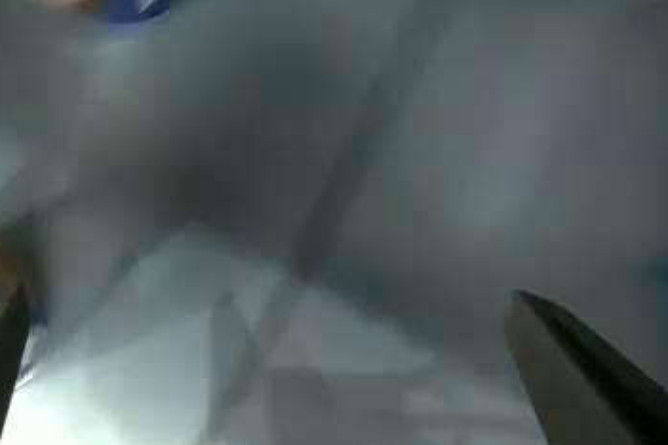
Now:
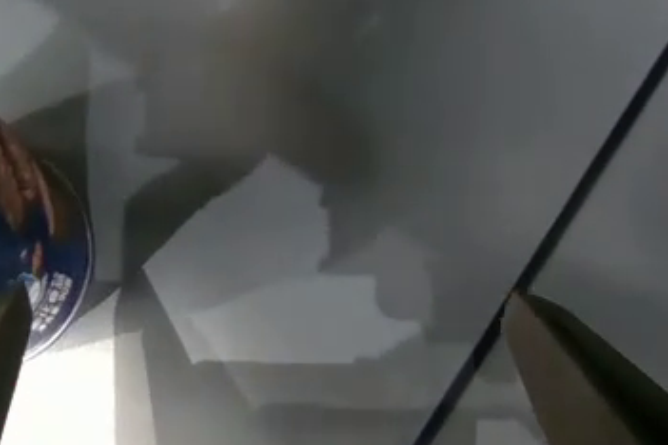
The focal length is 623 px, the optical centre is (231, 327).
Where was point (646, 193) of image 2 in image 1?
[382, 199]
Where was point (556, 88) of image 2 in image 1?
[316, 139]
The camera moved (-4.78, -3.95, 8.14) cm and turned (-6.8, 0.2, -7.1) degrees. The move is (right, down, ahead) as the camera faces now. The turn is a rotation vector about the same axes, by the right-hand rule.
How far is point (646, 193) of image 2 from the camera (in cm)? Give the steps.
In image 1: (382, 199)
Lens distortion: small
With the camera's turn undone = (382, 199) rotated by (6.8, -0.2, 7.1) degrees = (404, 140)
Parallax in x = 404 - 646 = -242 px
Pixels from centre = 404 - 231 = 173 px
Depth = (focal length * move right - pixels from centre * move ahead) / parallax = (623 * (-4.78) - 173 * 8.14) / (-242) = (-2977.94 - 1408.22) / (-242) = -4386.16 / (-242) = 18.1 cm
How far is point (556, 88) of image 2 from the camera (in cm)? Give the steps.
In image 1: (316, 139)
Lens distortion: small
With the camera's turn undone = (316, 139) rotated by (6.8, -0.2, 7.1) degrees = (346, 68)
Parallax in x = 346 - 556 = -210 px
Pixels from centre = 346 - 231 = 115 px
Depth = (focal length * move right - pixels from centre * move ahead) / parallax = (623 * (-4.78) - 115 * 8.14) / (-210) = (-2977.94 - 936.1) / (-210) = -3914.04 / (-210) = 18.6 cm
